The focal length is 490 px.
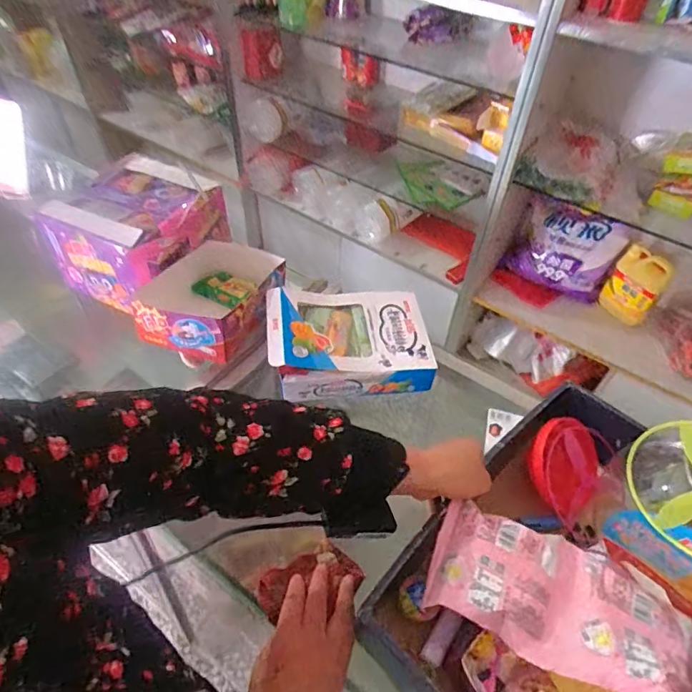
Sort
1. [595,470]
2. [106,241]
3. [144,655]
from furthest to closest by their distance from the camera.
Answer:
1. [106,241]
2. [595,470]
3. [144,655]

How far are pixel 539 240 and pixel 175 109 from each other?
1.499 m

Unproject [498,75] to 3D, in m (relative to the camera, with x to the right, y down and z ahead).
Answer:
(0.360, -0.639, 1.153)

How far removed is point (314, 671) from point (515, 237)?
4.357ft

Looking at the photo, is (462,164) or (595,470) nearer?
(595,470)

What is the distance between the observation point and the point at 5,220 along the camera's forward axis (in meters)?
1.004

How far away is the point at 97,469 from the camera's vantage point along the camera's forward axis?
29.5cm

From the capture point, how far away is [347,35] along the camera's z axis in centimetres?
141.4

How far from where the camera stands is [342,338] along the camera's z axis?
26.72 inches

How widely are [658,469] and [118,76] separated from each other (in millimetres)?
2328

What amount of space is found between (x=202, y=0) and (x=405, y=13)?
32.02 inches

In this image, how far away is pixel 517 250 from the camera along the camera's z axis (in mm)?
1499

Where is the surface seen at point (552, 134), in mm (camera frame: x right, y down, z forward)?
(506, -517, 1195)

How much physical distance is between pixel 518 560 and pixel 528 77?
0.987 meters

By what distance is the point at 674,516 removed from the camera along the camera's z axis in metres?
0.399

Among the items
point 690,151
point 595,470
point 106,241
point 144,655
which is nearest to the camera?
point 144,655

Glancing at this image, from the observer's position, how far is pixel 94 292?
76.8 cm

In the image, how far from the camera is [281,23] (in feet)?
4.668

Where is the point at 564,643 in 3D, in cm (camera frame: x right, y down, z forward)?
(18.1, 24.7, 40.6)

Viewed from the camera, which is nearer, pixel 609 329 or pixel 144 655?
pixel 144 655

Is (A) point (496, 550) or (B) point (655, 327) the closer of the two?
(A) point (496, 550)

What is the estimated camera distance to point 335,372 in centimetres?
64.1

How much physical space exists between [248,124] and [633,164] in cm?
122.6
